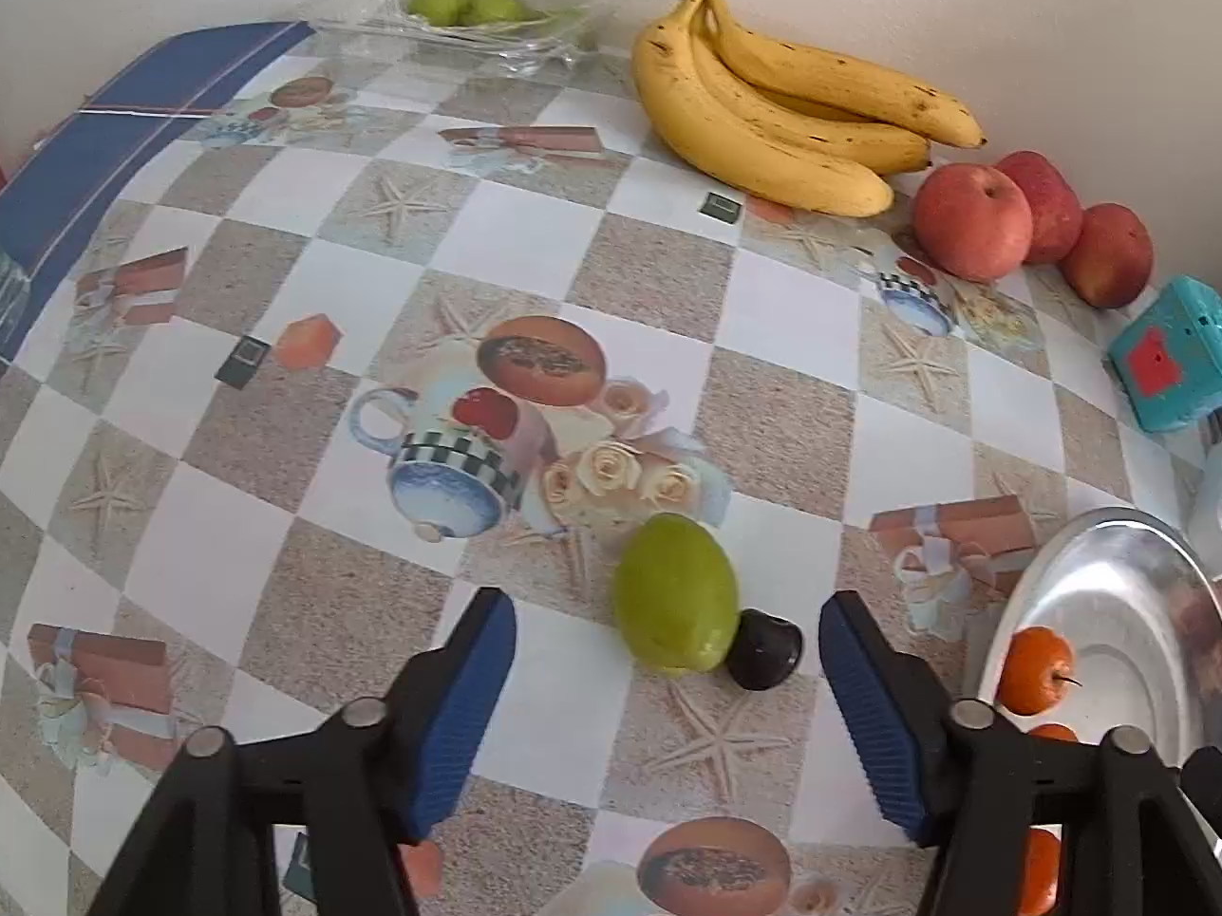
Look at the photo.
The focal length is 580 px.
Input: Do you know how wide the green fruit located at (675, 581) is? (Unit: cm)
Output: Around 4.0 centimetres.
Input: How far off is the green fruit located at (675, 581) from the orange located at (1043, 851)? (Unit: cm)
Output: Around 18.0 centimetres.
